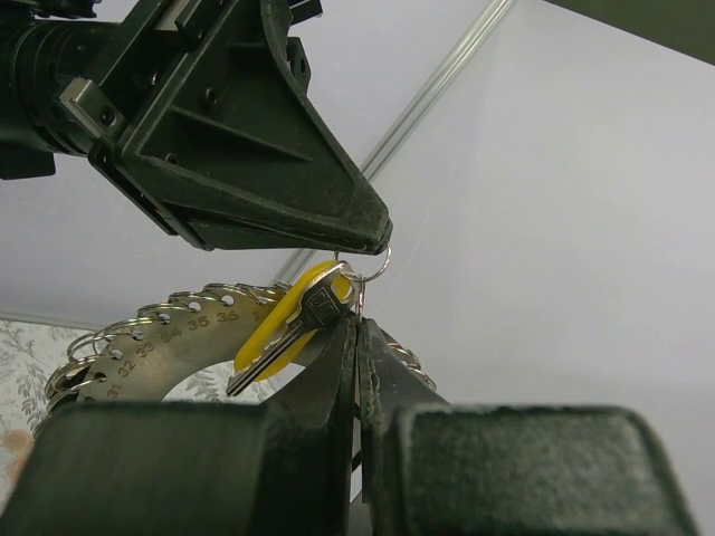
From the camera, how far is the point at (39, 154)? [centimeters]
21.0 centimeters
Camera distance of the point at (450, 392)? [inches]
29.1 inches
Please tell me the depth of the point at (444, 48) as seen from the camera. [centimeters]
85.9 centimeters
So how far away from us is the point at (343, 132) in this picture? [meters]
0.841 meters
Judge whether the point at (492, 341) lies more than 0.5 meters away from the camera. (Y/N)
Y
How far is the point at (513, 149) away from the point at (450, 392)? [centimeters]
44.3 centimeters
